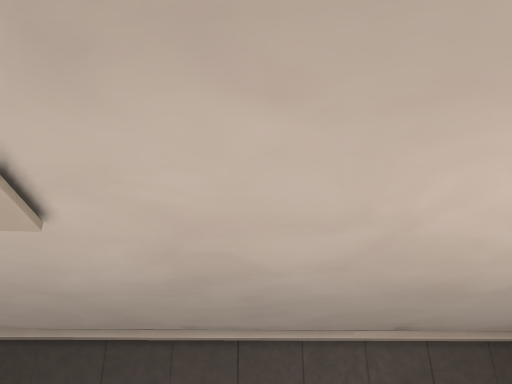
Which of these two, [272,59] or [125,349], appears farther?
[125,349]

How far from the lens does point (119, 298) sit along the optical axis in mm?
1681

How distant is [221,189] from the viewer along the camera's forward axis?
35.57 inches

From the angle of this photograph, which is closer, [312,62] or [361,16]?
[361,16]

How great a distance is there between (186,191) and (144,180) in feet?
0.289

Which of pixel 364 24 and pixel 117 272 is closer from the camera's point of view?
pixel 364 24

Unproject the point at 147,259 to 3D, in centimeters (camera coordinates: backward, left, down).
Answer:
(-128.5, 31.0, 19.3)

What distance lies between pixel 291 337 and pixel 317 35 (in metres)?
1.941

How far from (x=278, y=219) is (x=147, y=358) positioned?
1.544 m

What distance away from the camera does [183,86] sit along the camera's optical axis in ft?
2.057

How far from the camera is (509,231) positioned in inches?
43.83

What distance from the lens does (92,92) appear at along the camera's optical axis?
63.7 cm

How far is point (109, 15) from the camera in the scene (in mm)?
517

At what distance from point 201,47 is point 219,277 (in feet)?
3.272

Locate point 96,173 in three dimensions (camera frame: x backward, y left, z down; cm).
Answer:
(-84.3, 29.8, -3.5)

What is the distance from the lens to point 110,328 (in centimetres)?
220.7

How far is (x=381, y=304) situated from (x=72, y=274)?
3.795ft

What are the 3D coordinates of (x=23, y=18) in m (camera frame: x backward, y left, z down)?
(-0.520, 0.269, -0.200)

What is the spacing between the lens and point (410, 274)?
1.432 meters

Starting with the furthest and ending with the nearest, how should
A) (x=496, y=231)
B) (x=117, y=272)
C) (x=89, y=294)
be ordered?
(x=89, y=294) → (x=117, y=272) → (x=496, y=231)

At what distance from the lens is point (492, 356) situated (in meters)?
2.350

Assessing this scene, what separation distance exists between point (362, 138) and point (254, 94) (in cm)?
21.1

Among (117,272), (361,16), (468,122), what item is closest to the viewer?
(361,16)
